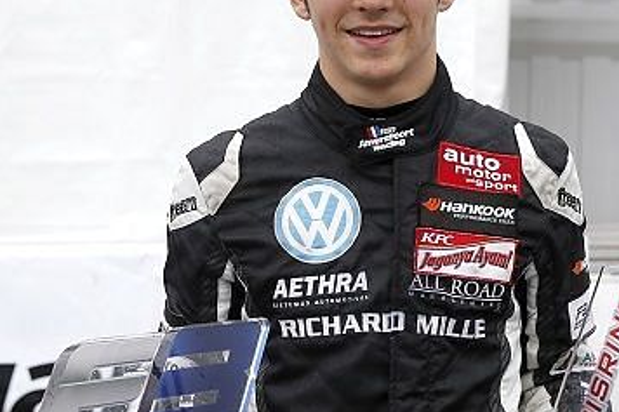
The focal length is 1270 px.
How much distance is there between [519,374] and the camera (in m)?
2.03

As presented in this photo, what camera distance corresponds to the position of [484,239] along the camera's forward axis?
1902 mm

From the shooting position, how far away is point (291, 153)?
76.6 inches

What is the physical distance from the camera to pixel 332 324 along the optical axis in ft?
6.16

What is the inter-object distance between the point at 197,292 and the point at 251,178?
7.8 inches

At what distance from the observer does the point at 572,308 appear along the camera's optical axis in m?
2.02

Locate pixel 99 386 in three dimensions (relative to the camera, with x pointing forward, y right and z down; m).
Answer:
(1.71, -0.28, 0.24)

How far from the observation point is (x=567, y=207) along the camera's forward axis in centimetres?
198

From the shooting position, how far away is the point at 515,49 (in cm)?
622

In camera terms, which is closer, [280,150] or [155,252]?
[280,150]

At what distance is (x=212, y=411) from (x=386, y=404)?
0.89ft

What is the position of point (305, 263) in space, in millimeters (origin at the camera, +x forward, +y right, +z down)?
(1892, -6, 85)

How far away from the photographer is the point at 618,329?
6.31 feet

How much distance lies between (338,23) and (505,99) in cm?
347

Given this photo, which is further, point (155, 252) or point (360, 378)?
point (155, 252)

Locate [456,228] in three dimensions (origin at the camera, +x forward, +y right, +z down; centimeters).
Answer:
(188, 22, 3)

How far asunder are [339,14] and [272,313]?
454 millimetres

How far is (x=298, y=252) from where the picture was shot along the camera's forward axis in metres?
1.90

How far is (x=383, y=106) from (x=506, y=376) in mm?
467

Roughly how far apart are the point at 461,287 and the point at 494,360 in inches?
5.3
